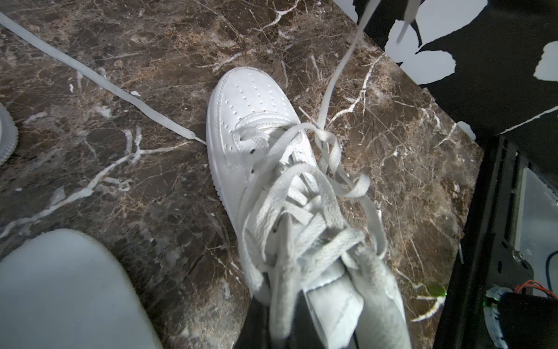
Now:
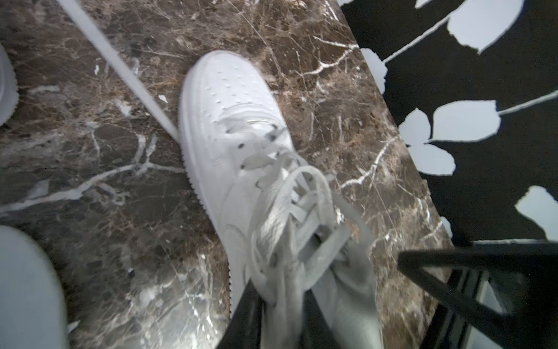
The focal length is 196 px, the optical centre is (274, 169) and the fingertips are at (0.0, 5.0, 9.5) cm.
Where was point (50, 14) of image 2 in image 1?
[19, 56]
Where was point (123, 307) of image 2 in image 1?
[155, 269]
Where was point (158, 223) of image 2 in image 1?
[163, 197]
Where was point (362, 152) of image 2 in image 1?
[346, 82]
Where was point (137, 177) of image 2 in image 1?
[134, 165]
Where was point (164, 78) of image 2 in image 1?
[131, 75]
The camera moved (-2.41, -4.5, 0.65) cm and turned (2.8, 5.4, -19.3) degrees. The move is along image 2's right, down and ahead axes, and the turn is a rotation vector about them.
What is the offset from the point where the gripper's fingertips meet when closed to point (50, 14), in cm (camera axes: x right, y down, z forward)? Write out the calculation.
In image 1: (19, 56)
Lens distortion: small
Without the rotation = (19, 56) rotated by (-2.8, -5.4, 19.3) degrees = (33, -32)
Shift in y = -32 − 14 = -46 px
Pixels from centre = -32 − 169 = -201 px
Depth = (focal length × move down − pixels from centre × move ahead) ÷ shift = (196 × (-4.5) − (-201) × 0.65) ÷ (-46) = (-882 − (-130.65)) ÷ (-46) = -751.35 ÷ (-46) = 16.3 cm
Right of the camera ≈ -18.7 cm
Down from the camera ≈ -12.1 cm
Offset = (right, down, depth) − fingertips = (-18.7, -12.1, 16.3) − (0.0, 5.0, 9.5) = (-18.7, -17.1, 6.8) cm
Between the fingers? no
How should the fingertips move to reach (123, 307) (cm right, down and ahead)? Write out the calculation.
In image 1: (155, 269)
Lens distortion: small
Without the rotation = (155, 269) rotated by (-2.8, -5.4, 19.3) degrees = (94, 236)
Shift in y = 236 − 307 = -71 px
Pixels from centre = 236 − 169 = 67 px
Depth = (focal length × move down − pixels from centre × move ahead) ÷ shift = (196 × (-4.5) − 67 × 0.65) ÷ (-71) = (-882 − 43.55) ÷ (-71) = -925.55 ÷ (-71) = 13.0 cm
Right of the camera ≈ -10.0 cm
Down from the camera ≈ 8.6 cm
Offset = (right, down, depth) − fingertips = (-10.0, 8.6, 13.0) − (0.0, 5.0, 9.5) = (-10.0, 3.6, 3.5) cm
Between the fingers? no
